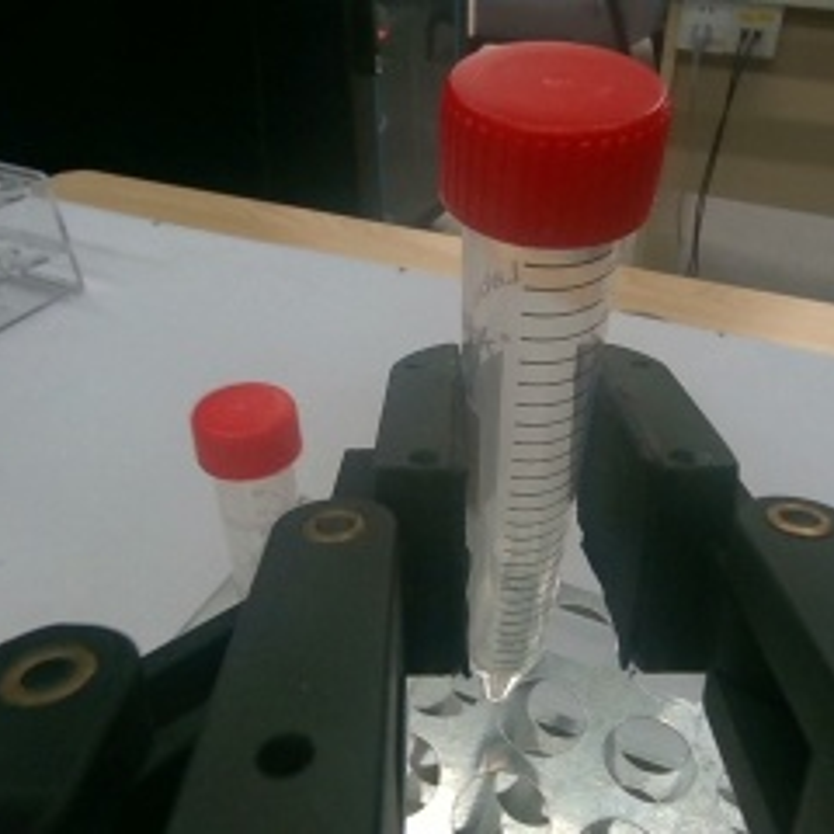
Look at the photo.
How wide is the red cap at (244, 422) where the fingers would close on it?
-> 0.8 in
Tell me how far into the scene the red cap at (244, 422) sits, measured from the camera.
A) 3.8 in B) 5.8 in
-> B
